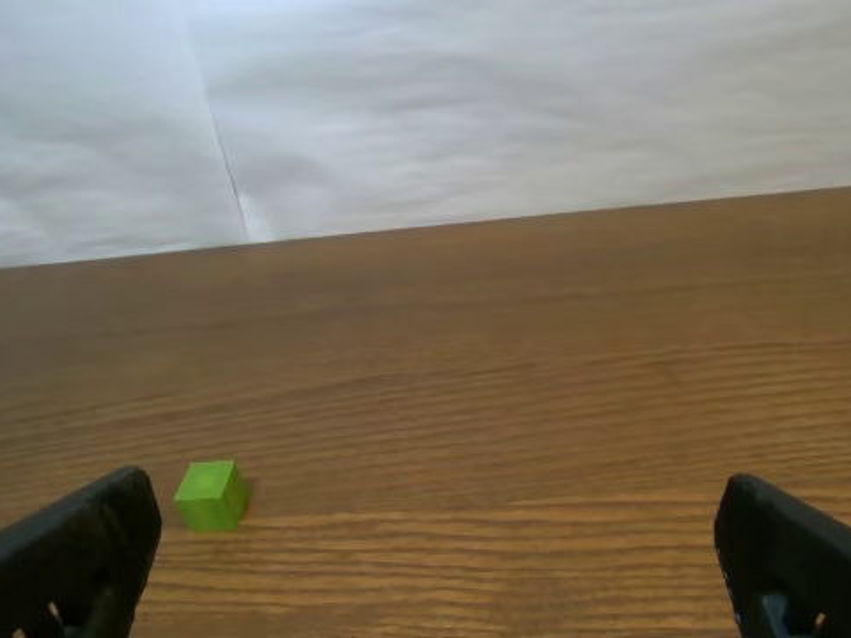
Measured at the fingertips, my distance to the green cube is 25 centimeters.
